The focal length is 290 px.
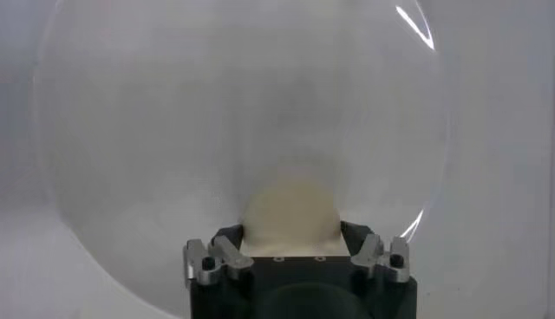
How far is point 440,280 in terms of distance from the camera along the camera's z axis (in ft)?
1.018

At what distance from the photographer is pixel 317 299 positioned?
129mm

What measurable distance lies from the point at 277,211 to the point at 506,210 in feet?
0.940

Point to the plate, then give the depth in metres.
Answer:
(173,130), 0.209 metres

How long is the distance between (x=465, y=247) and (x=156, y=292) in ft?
1.044

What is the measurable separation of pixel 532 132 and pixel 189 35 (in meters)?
0.388

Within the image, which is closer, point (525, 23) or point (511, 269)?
point (525, 23)

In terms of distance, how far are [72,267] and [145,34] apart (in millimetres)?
172

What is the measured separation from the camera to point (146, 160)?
204mm

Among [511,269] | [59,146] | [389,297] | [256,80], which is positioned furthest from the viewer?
[511,269]

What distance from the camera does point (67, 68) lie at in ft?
0.568

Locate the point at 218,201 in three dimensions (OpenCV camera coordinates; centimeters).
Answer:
(-4.8, 2.9, 22.4)

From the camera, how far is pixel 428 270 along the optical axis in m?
0.302

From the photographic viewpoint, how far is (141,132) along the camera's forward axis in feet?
0.660

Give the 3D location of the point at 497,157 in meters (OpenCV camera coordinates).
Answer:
(0.245, -0.008, 0.319)

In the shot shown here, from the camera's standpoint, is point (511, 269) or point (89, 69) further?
point (511, 269)

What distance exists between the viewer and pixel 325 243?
229mm

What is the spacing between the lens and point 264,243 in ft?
0.742
